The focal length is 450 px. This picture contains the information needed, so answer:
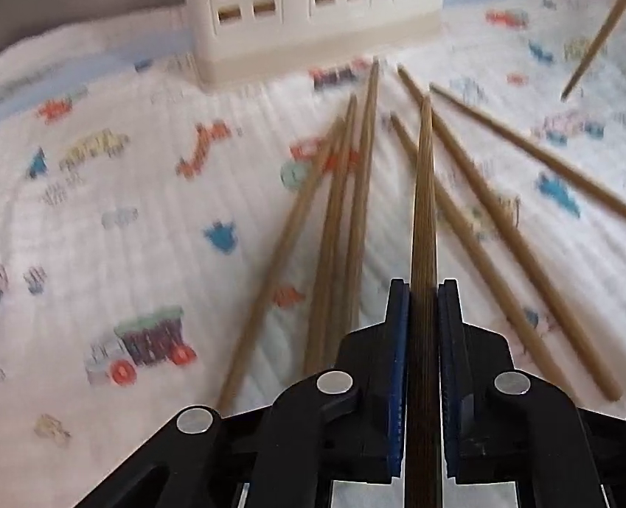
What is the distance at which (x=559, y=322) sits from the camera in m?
0.178

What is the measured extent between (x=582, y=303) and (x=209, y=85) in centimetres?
26.0

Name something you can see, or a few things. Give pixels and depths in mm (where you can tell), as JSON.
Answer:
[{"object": "patterned cloth", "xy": [52, 219], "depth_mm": 231}, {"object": "dark wooden chopstick", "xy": [422, 204]}]

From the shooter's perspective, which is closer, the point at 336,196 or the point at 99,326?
the point at 99,326

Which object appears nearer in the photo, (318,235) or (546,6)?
(318,235)

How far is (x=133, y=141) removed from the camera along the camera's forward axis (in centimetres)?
26.1

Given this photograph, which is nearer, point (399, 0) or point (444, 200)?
point (444, 200)

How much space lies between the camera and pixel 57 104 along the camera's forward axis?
0.290 metres

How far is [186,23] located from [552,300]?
334 mm

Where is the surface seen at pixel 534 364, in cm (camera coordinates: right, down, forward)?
(8.9, 4.9, 17.0)

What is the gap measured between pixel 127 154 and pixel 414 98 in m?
0.182

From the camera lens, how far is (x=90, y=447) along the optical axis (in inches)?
6.45

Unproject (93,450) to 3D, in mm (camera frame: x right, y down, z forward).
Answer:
(-96, 84, 163)

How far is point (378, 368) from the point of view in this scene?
0.085 meters

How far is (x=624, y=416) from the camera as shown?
149mm

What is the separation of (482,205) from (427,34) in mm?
172

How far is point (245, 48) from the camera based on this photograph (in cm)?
26.7

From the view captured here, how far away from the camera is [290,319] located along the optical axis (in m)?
0.193
